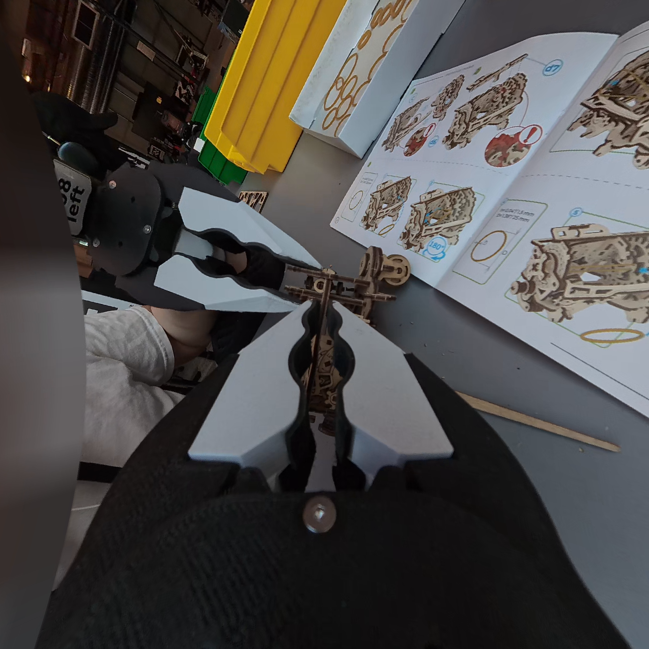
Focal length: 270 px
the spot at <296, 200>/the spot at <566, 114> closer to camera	the spot at <566, 114>
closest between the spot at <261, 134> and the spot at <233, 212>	the spot at <233, 212>
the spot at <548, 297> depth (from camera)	12 cm
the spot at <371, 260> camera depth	17 cm
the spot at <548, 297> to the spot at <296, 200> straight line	32 cm
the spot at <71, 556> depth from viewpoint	21 cm
